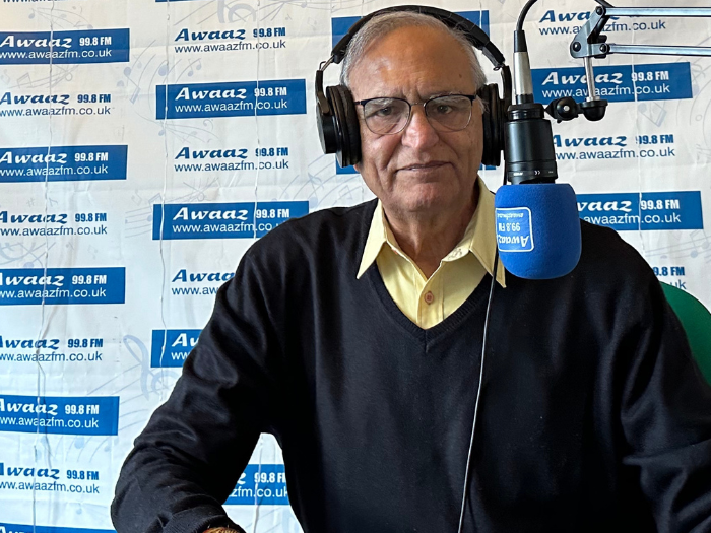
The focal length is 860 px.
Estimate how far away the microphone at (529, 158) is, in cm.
91.3
